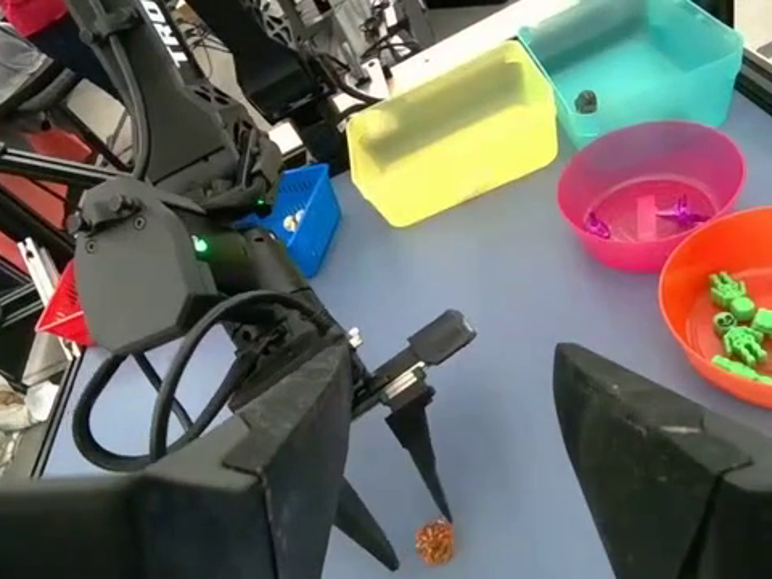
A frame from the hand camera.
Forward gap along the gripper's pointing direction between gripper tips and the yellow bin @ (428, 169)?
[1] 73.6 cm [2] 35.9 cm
[2] 35.9 cm
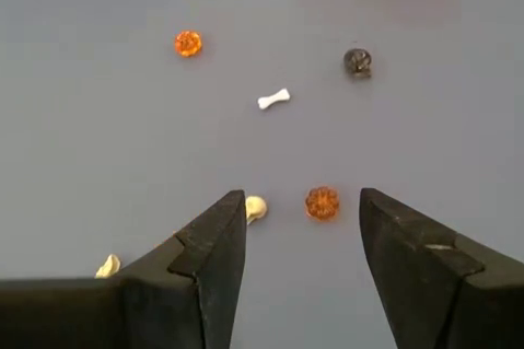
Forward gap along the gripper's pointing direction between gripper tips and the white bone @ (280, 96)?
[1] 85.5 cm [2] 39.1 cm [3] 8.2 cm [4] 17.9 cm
[4] 17.9 cm
